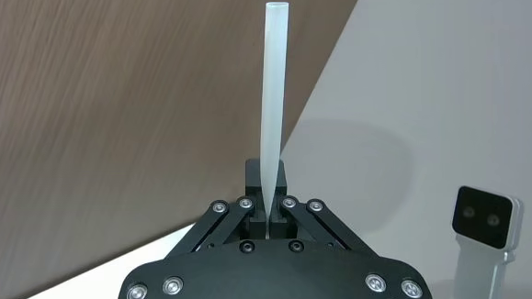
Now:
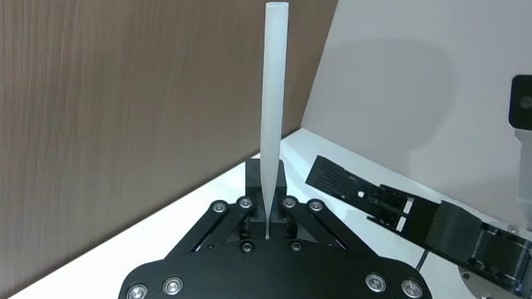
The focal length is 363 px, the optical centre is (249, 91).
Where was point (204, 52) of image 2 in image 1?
[191, 112]
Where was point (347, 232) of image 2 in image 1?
on the gripper
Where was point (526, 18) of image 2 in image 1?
[481, 129]
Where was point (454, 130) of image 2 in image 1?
[407, 220]
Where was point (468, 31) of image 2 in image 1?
[430, 130]
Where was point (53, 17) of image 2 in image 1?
[65, 67]
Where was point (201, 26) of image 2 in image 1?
[194, 88]
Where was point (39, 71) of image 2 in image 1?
[38, 113]
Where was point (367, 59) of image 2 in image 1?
[337, 137]
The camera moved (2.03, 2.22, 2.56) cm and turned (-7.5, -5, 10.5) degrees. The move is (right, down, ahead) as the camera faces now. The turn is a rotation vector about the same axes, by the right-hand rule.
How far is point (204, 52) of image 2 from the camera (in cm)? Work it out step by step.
Same point in image 1: (191, 112)
Lens distortion: small
Without the rotation = (191, 112) rotated by (7.5, 5, -10.5) degrees = (223, 72)
Parallax in y = 72 − 52 = 20 px
Pixels from centre = 72 − 91 = -19 px
Depth = (focal length × move down − pixels from centre × move ahead) ÷ parallax = (363 × 2.22 − (-19) × 2.56) ÷ 20 = (805.86 − (-48.64)) ÷ 20 = 854.5 ÷ 20 = 42.7 cm
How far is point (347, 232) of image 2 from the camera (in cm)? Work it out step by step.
Same point in image 1: it moves with the camera, so can't triangulate
Depth by eye ≈ 14.6 cm
